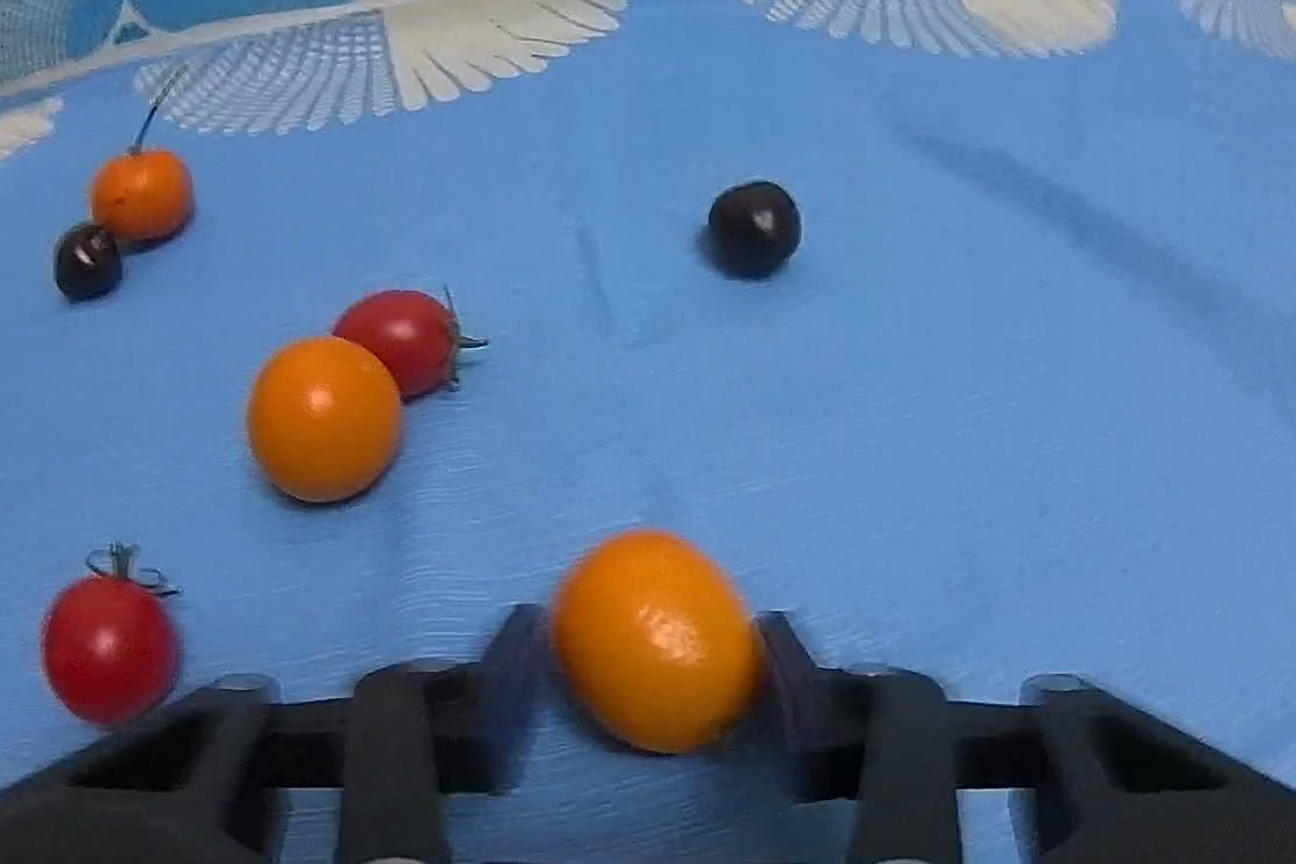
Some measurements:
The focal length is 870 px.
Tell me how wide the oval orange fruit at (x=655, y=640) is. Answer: 3.5 cm
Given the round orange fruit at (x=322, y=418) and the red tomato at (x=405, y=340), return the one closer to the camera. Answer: the round orange fruit
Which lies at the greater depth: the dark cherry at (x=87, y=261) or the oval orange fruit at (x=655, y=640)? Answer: the dark cherry
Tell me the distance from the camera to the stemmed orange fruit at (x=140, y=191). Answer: 26.0 cm
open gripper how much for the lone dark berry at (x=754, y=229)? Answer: 2.7 cm
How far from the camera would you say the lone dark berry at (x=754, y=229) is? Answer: 24.1 cm
